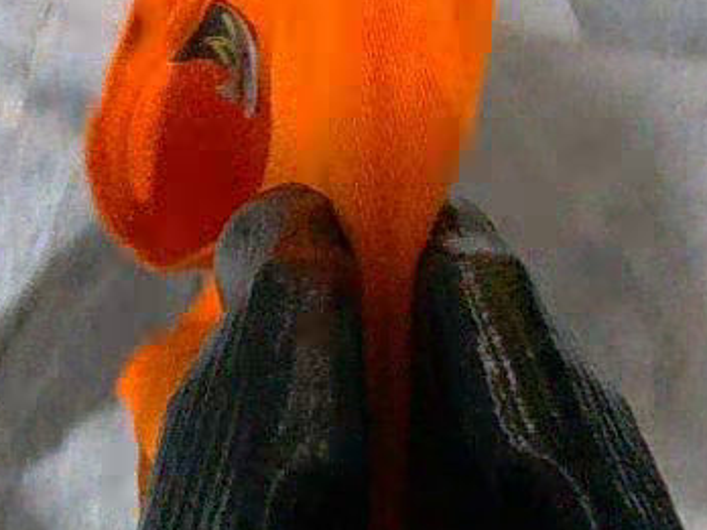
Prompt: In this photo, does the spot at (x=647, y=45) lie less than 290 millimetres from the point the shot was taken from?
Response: no

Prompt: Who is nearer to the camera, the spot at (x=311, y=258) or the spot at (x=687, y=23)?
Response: the spot at (x=311, y=258)

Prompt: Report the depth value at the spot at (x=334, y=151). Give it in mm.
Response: about 83 millimetres

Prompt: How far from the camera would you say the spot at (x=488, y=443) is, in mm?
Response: about 63 millimetres

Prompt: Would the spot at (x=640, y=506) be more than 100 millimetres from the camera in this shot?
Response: no

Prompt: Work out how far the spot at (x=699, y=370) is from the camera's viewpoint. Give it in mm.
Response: about 723 millimetres

